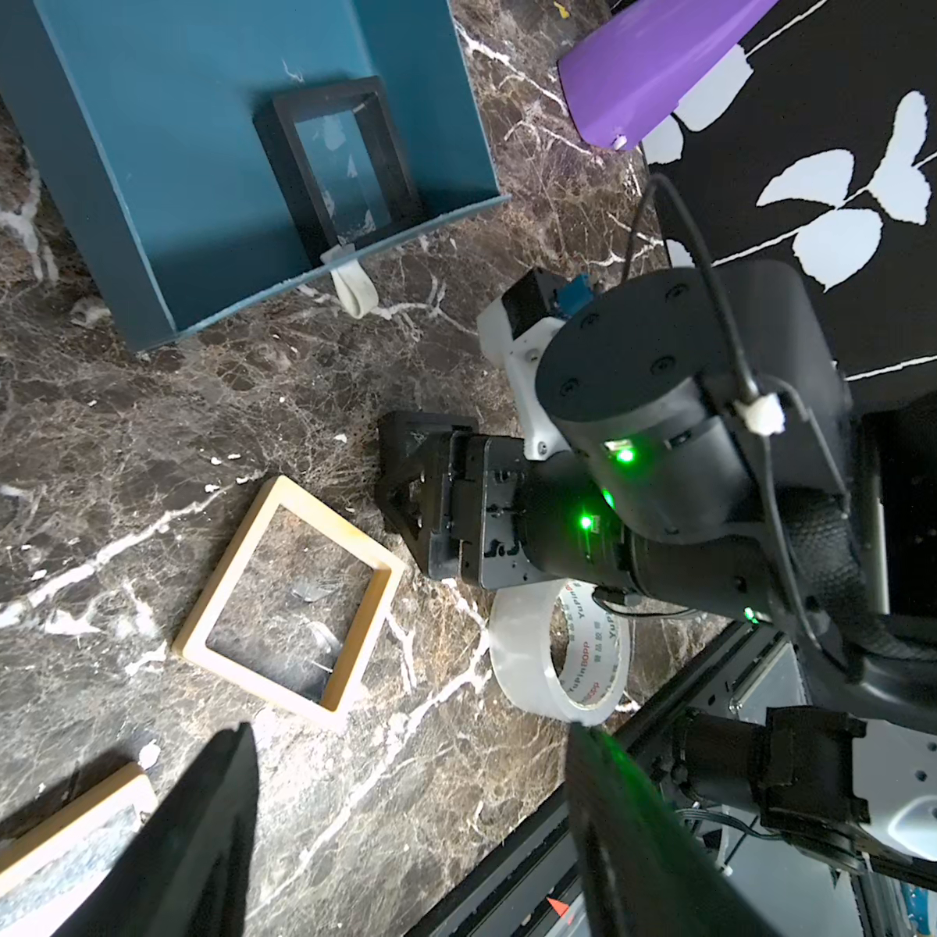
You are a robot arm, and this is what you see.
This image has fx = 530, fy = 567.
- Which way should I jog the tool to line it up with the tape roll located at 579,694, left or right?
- right
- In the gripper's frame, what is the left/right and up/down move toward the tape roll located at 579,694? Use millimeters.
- right by 109 millimeters, then down by 214 millimeters
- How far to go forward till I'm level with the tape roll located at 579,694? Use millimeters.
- 191 millimeters
